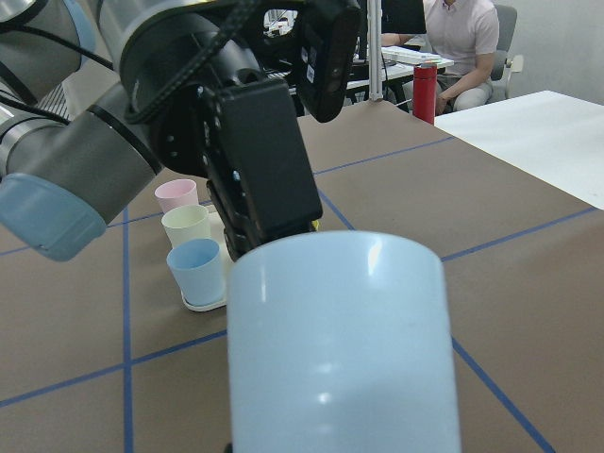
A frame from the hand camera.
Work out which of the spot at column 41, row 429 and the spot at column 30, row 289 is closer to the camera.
the spot at column 41, row 429
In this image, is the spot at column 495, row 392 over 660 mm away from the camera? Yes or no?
no
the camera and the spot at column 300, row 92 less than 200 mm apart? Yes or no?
no
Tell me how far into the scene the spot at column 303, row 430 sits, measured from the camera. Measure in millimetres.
134 mm
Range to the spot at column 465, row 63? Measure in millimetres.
2442 mm
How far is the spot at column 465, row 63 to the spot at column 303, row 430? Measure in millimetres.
2662 mm
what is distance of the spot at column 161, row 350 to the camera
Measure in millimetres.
596 mm
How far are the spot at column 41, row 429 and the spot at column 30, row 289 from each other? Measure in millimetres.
318 mm
